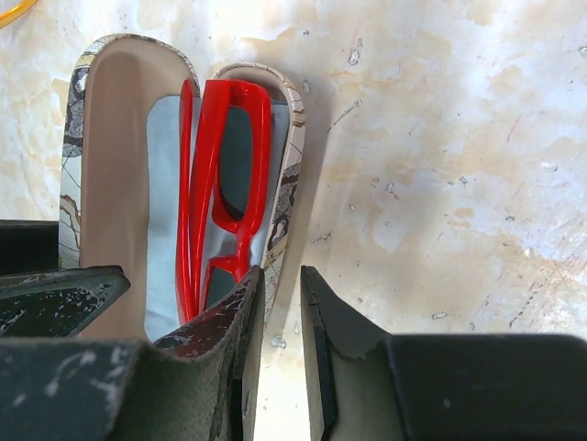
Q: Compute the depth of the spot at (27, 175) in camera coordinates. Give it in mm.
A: The spot at (27, 175) sits about 269 millimeters away.
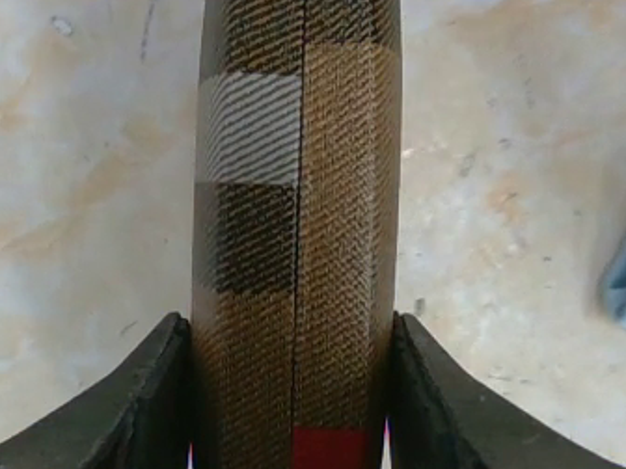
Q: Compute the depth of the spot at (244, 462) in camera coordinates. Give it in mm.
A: The spot at (244, 462) sits about 110 millimeters away.
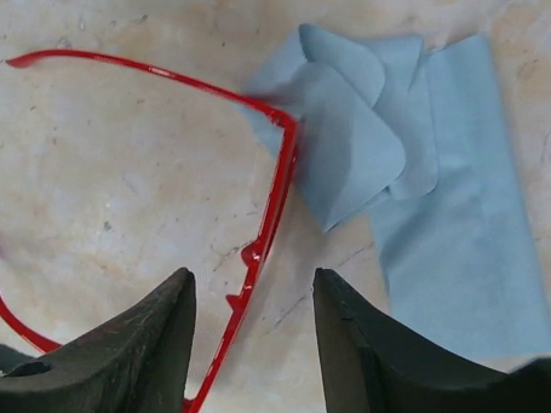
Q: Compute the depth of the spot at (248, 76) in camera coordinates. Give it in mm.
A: The spot at (248, 76) sits about 217 millimeters away.
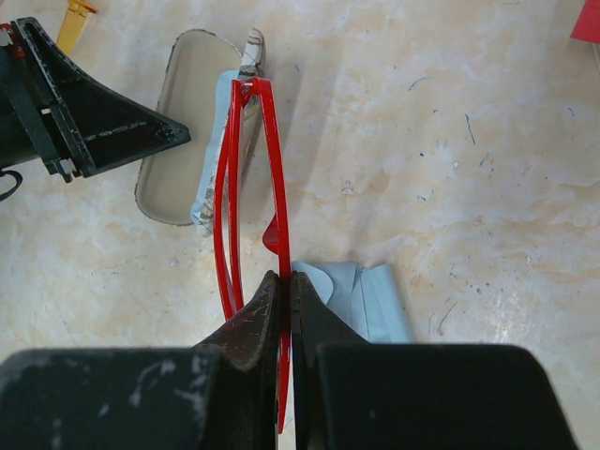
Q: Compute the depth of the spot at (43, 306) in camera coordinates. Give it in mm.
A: The spot at (43, 306) sits about 380 millimeters away.
